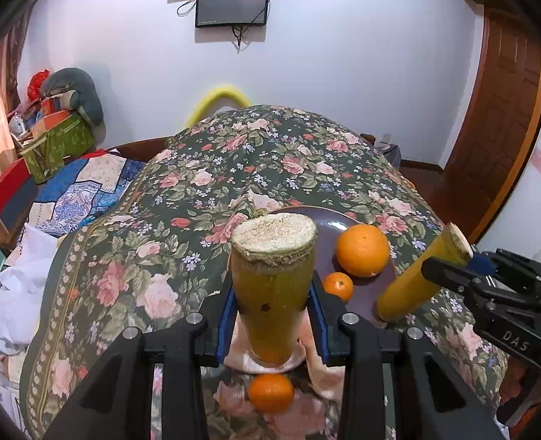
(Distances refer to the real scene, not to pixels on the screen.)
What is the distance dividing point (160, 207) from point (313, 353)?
32.7 centimetres

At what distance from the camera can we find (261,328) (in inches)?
3.73

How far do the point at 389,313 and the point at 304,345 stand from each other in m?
0.088

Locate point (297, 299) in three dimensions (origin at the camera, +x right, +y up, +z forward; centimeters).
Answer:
(1.1, -3.3, 8.5)

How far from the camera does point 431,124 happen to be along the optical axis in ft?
4.748

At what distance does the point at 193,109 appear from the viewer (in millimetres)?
1215

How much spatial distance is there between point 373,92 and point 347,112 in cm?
25.9

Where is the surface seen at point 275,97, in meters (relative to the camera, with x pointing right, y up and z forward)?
(0.031, 0.780, 1.243)

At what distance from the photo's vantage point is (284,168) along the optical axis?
41.3 cm

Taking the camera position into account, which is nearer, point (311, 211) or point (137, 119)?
point (311, 211)

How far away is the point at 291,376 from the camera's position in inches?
6.21

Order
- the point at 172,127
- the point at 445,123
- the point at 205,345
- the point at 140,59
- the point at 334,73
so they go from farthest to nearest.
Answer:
the point at 445,123 → the point at 172,127 → the point at 334,73 → the point at 140,59 → the point at 205,345

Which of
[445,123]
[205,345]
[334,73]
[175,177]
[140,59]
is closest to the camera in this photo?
[205,345]

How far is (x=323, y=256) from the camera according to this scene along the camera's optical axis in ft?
0.840

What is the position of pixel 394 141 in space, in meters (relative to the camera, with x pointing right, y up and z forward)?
(1.044, 0.670, 1.563)

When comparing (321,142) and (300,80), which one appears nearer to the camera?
(321,142)

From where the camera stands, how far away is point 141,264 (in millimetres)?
209

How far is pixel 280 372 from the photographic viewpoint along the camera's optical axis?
0.141m

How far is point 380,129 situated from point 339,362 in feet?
5.975

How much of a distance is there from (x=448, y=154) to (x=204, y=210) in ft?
7.788

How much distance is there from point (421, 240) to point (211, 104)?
1.315 metres

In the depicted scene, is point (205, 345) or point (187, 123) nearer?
point (205, 345)

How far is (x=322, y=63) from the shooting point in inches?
43.25
